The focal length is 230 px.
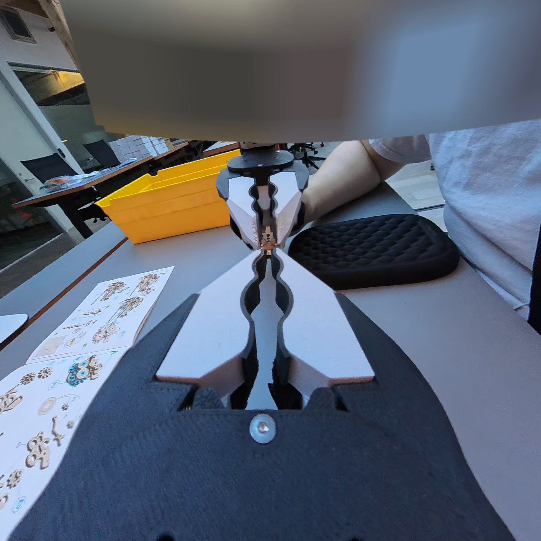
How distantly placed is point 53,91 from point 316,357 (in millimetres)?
6562

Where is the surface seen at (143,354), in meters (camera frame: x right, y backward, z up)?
(-0.040, -0.071, -0.026)

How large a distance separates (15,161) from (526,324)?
549.8 centimetres

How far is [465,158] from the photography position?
0.21 m

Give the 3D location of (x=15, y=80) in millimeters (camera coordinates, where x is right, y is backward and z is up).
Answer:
(-3922, -3489, 2926)

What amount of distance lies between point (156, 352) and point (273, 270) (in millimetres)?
72

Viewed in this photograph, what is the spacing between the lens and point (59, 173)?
7.862ft

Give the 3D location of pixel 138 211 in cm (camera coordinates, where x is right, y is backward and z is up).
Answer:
(-25.7, -44.2, 11.4)

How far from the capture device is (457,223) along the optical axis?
0.803 feet

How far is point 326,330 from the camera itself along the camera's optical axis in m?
0.08

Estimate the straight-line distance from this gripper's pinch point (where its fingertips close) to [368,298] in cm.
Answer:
13.2

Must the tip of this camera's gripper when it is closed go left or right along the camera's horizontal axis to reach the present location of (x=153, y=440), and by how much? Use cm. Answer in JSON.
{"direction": "left", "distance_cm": 2.4}

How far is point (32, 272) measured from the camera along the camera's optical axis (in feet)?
9.06

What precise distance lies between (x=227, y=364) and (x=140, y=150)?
3.40 metres

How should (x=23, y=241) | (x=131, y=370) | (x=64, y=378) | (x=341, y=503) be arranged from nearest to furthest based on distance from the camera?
(x=341, y=503) → (x=131, y=370) → (x=64, y=378) → (x=23, y=241)

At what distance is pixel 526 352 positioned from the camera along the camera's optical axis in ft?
0.52

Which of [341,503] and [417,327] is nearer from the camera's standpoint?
[341,503]

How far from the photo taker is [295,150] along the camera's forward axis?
11.778 feet

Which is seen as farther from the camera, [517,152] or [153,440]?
[517,152]

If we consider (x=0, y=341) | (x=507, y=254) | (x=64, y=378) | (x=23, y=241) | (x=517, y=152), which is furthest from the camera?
(x=23, y=241)

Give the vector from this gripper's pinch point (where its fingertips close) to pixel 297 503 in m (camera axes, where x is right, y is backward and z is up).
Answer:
(0.005, 0.112, -0.056)

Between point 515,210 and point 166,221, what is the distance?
1.616ft

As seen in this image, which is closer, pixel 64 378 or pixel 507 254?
pixel 507 254

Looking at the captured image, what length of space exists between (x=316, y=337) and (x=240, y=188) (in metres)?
0.17

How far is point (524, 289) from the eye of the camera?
186 millimetres

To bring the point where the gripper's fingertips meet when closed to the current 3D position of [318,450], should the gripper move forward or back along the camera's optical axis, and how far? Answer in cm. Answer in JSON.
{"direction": "back", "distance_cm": 10.6}

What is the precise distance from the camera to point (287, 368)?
0.07 metres
